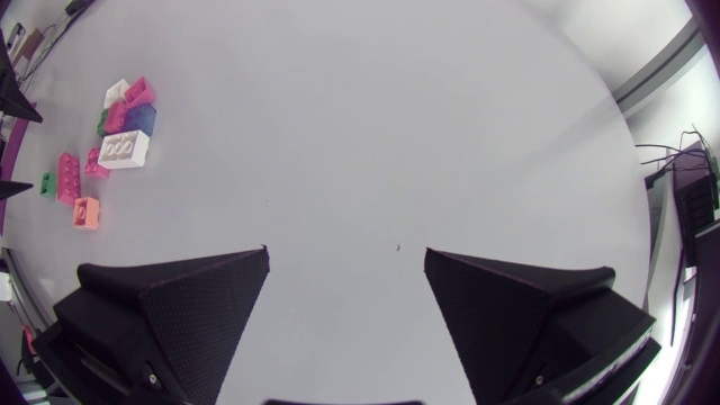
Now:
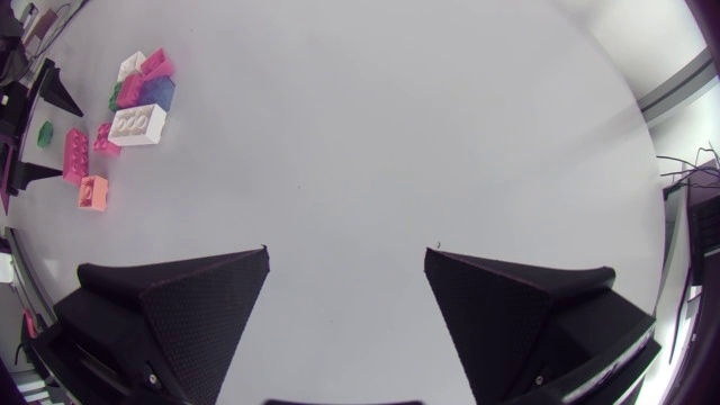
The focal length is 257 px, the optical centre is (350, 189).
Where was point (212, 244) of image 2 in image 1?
[193, 255]
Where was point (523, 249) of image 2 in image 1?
[487, 247]
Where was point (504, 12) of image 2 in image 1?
[466, 20]
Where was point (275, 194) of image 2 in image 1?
[246, 208]
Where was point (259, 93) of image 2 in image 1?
[230, 117]
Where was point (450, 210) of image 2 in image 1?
[408, 215]
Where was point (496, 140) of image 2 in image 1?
[453, 145]
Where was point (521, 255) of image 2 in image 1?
[485, 253]
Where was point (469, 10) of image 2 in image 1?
[429, 21]
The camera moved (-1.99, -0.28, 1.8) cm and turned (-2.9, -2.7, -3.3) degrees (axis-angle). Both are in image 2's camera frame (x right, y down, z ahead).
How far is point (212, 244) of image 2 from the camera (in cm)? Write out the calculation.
In image 1: (193, 255)
Lens distortion: too large to triangulate
Depth by eye: about 16.6 cm
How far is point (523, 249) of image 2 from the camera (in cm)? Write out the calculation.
In image 1: (487, 247)
Lens distortion: too large to triangulate
Depth by eye: about 17.5 cm
